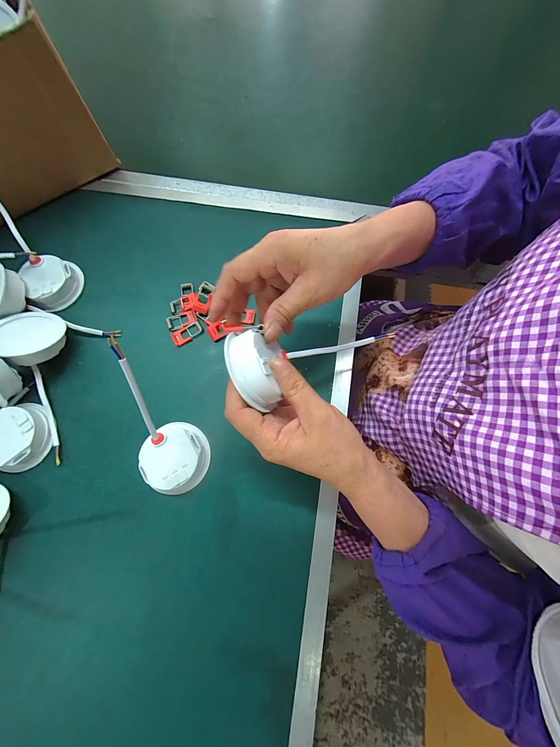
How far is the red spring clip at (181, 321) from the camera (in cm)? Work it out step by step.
Endpoints: (167, 325), (195, 315)
Physical size ≈ 3.7 cm
Size in pixels = √((195 - 167)² + (325 - 315)²) = 30 px
Focal length ≈ 280 px
Depth = focal length · physical size / size in pixels = 280 · 3.7 / 30 = 34.5 cm
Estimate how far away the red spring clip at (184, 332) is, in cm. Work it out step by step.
Endpoints: (172, 341), (201, 325)
Physical size ≈ 3.9 cm
Size in pixels = √((201 - 172)² + (341 - 325)²) = 33 px
Depth = focal length · physical size / size in pixels = 280 · 3.9 / 33 = 33.1 cm
